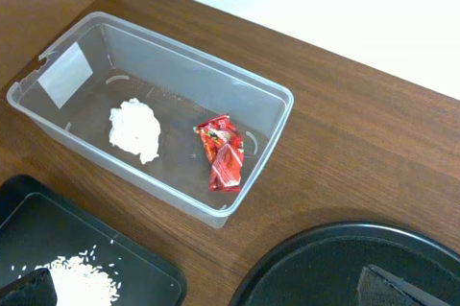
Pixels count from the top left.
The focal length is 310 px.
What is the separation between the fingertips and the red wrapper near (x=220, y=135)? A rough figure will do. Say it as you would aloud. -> Three hundred forty-four millimetres.
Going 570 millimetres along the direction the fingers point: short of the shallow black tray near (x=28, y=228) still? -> No.
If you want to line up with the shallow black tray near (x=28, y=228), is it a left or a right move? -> Left.
